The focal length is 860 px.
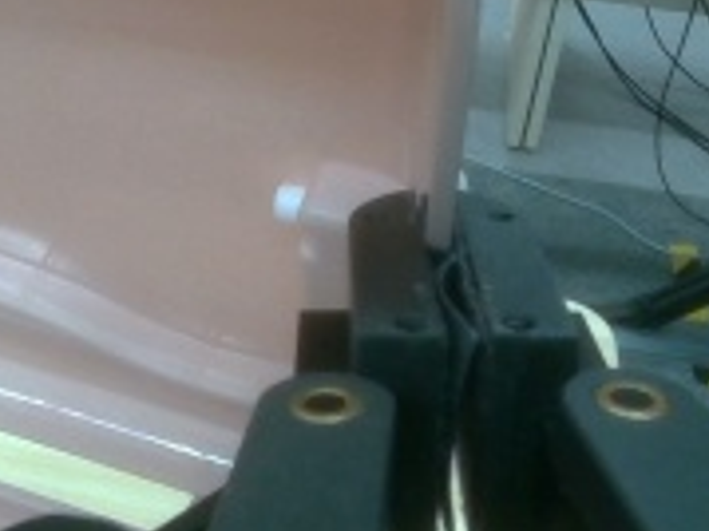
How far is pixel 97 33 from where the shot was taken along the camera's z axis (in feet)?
0.55

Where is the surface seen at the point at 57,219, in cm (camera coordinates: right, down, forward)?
(-6.5, -1.0, 18.7)

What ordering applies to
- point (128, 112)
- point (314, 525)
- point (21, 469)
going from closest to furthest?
point (314, 525)
point (128, 112)
point (21, 469)

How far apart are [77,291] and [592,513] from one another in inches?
5.83

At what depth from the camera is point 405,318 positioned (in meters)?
0.08

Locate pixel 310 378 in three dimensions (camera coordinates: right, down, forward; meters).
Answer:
(-0.004, 0.010, 0.074)

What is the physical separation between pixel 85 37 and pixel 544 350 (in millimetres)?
128

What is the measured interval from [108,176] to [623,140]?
1597mm

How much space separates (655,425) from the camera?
0.224 ft

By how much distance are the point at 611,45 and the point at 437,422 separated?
1.96 meters

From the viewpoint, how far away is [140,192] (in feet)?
0.59

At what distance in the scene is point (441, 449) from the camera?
0.08 m

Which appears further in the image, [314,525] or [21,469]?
[21,469]

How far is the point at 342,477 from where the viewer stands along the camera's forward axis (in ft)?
0.21

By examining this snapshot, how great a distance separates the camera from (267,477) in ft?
0.21

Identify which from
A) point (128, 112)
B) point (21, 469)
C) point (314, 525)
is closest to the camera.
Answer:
point (314, 525)

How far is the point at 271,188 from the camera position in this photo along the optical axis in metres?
0.17

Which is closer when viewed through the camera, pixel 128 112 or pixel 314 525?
pixel 314 525

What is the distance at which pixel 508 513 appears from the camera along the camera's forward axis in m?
0.08

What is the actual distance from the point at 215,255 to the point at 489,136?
4.934 ft

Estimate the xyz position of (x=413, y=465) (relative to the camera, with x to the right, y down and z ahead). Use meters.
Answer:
(0.005, 0.018, 0.079)

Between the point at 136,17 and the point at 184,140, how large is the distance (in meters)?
0.03
